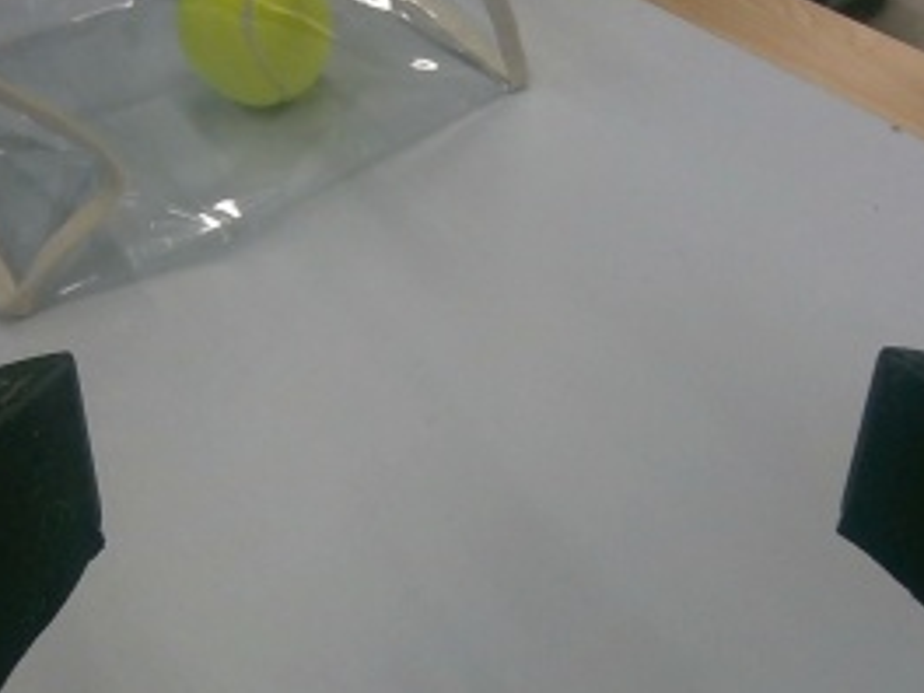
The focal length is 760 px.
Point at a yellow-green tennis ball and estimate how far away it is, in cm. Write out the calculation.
Location: (253, 15)
Edge pixels: (180, 40), (330, 40)
Apparent span = 330 - 180 = 150 px
True span ≈ 6.5 cm
Depth = focal length × true span / apparent span = 760 × 6.5 / 150 = 32.9 cm
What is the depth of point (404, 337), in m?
0.271
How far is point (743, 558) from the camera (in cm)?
21.7
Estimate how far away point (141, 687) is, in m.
0.202
